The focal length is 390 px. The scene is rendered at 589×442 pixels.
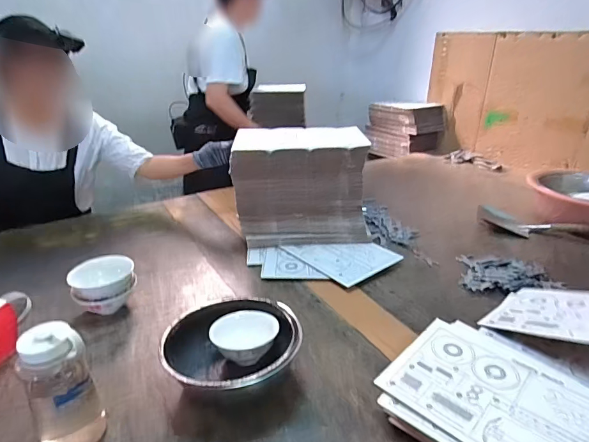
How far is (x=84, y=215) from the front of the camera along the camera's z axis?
4.875 feet

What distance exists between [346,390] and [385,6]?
2473 millimetres

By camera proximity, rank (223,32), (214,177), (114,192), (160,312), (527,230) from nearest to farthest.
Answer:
(160,312) → (527,230) → (223,32) → (214,177) → (114,192)

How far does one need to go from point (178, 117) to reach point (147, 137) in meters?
0.316

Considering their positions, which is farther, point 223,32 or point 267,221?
point 223,32

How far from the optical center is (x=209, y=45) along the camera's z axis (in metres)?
1.687

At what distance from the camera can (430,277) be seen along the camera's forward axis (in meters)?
1.057

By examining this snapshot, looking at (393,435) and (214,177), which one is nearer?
(393,435)

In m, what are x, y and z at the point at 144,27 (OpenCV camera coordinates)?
(-0.689, -0.892, 1.803)

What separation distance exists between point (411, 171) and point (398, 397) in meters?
1.450

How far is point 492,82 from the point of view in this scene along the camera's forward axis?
2.047 metres

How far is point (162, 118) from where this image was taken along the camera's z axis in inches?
78.86

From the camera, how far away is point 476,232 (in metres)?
1.341

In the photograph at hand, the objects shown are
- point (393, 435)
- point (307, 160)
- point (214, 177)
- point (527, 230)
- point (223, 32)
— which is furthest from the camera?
point (214, 177)

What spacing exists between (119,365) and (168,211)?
0.783m

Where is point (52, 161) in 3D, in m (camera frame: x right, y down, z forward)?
(-0.829, -0.203, 1.344)

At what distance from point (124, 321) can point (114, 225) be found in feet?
1.913

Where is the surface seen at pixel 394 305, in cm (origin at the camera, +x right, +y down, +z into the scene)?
(24.1, 20.4, 94.7)

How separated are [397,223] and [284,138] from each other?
0.518m

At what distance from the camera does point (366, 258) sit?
3.577 ft

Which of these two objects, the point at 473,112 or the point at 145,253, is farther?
the point at 473,112

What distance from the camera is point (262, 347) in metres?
0.725

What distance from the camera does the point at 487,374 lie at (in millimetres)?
669
